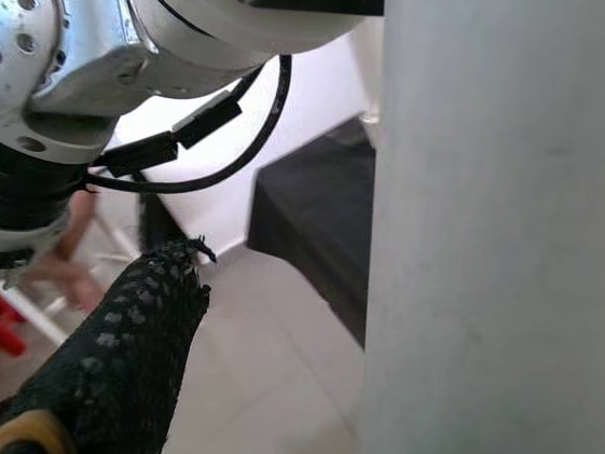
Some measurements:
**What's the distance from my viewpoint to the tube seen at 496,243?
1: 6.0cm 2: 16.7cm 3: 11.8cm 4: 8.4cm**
1

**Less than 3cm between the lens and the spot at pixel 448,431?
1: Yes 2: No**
2

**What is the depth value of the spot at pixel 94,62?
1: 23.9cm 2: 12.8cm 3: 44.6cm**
2

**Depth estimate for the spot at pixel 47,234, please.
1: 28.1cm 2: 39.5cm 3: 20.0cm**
3

